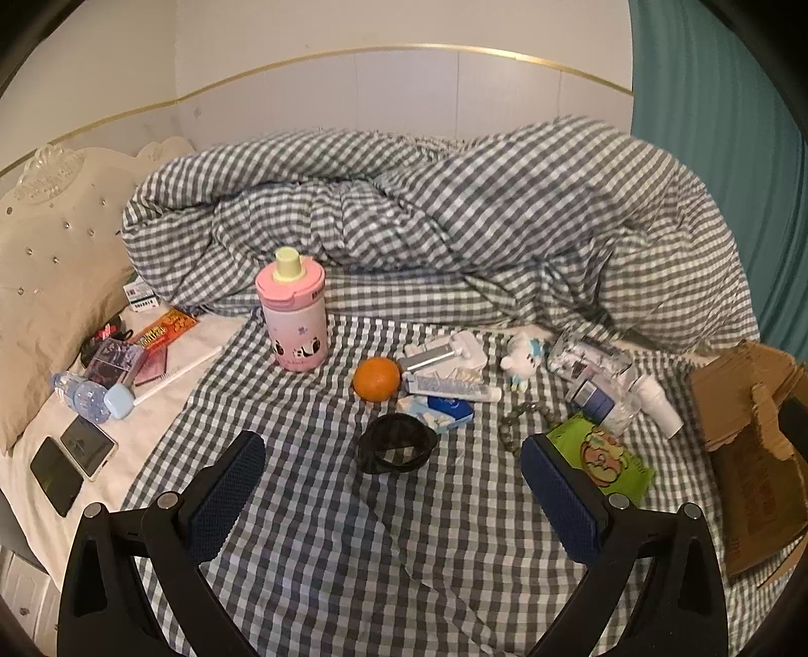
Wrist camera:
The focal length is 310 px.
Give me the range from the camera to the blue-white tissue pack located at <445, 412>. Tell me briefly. Maybe 13.1 inches.
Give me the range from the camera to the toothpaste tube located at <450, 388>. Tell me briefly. Maybe 13.6 inches.
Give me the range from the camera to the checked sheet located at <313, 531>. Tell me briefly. Maybe 9.7 inches.
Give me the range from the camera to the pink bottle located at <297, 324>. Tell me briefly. Maybe 14.1 inches.
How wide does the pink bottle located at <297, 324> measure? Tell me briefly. 3.1 inches
